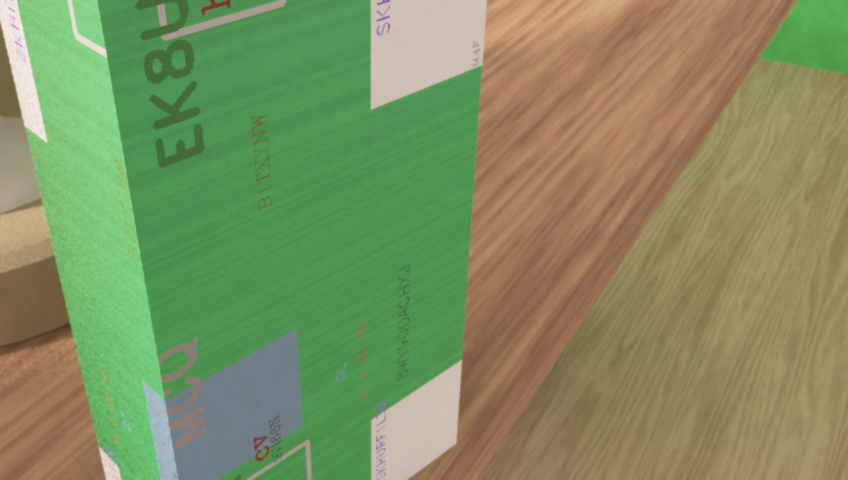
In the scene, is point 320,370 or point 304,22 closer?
point 304,22

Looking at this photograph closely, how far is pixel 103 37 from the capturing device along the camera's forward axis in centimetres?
14.2

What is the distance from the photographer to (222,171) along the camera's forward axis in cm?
17.0

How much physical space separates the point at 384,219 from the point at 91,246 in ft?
0.203

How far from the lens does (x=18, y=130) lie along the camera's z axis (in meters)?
0.302

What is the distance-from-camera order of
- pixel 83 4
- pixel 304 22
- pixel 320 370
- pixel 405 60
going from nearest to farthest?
pixel 83 4, pixel 304 22, pixel 405 60, pixel 320 370

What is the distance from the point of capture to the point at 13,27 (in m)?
0.166

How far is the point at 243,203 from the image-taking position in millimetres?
177

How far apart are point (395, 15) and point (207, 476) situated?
4.10 inches

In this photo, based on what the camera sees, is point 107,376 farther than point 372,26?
Yes

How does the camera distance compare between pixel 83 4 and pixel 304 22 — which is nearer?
pixel 83 4

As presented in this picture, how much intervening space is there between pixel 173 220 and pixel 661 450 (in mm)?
1459

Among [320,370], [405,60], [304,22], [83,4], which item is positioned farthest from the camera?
[320,370]

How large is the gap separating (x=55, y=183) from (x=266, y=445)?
74mm

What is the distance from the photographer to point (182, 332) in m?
0.179

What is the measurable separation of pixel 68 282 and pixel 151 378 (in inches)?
1.22

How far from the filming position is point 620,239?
1.277ft

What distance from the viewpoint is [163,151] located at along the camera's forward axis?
0.520 ft

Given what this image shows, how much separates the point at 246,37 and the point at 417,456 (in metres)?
0.143

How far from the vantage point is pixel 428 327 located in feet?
0.788

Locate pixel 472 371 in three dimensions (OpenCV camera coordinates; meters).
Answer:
(0.016, 0.042, 0.305)

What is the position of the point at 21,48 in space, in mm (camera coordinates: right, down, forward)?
(-71, -34, 167)

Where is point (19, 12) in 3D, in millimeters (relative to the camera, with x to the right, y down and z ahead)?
(-69, -39, 161)
